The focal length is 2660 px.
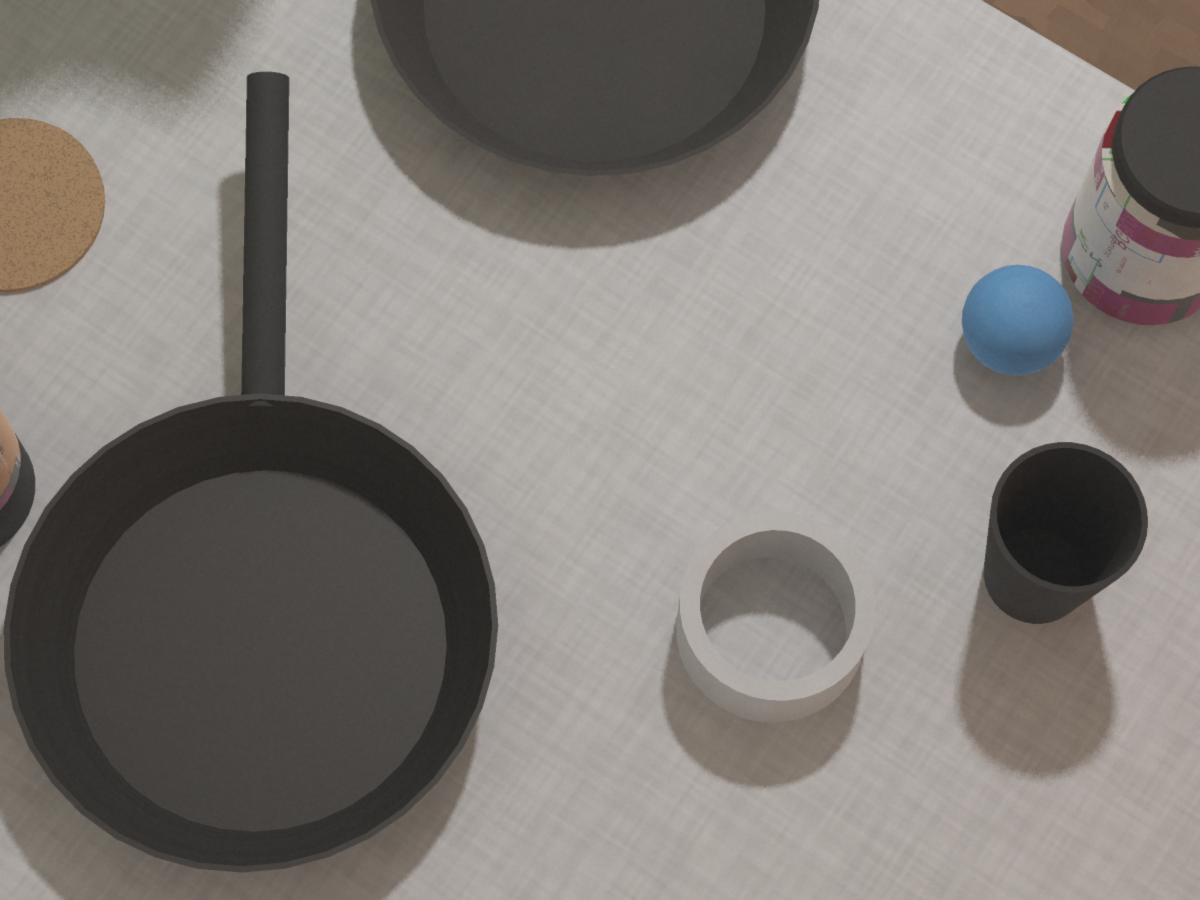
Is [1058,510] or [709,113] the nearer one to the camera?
[1058,510]

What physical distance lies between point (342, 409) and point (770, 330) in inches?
9.09

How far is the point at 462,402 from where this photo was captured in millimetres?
1377

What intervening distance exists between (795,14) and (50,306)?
1.387 ft

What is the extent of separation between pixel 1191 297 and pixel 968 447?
13.6 cm

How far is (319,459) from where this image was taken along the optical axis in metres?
1.351

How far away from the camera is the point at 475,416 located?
4.510 ft

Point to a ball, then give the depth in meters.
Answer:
[1017,320], 1.336 meters

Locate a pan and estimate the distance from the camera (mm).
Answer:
(251,605), 1337 mm

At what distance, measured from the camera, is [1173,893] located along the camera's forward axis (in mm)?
1299

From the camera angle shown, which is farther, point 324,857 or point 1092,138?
point 1092,138

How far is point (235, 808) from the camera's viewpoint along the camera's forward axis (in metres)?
1.304

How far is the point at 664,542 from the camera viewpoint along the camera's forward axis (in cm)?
135.4

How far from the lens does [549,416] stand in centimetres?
137.5

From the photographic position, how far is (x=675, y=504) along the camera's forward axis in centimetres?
136.0

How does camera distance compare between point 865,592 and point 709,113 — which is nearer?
point 865,592

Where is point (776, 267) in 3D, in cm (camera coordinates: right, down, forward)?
(9.3, -9.6, 140.3)

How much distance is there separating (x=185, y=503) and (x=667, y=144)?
12.56 inches

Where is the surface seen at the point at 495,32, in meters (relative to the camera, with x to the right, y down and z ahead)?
(-0.057, -0.226, 1.441)
